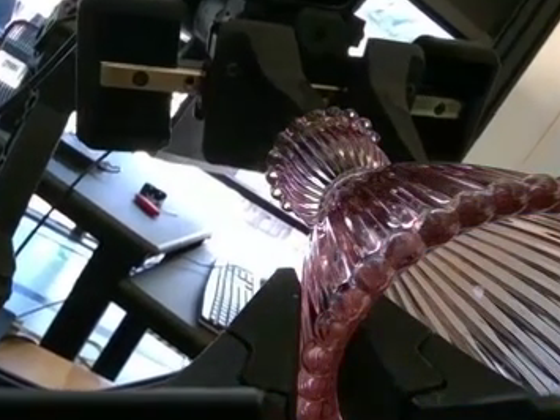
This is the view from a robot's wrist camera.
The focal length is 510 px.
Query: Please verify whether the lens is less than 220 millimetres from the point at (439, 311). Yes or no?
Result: Yes.
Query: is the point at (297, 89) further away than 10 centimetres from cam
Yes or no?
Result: Yes.
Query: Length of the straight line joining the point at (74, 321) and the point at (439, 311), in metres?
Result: 0.943
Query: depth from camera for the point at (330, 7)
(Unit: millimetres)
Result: 231
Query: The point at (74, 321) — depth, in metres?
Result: 0.948
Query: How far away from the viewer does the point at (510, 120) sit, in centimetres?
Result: 309.9
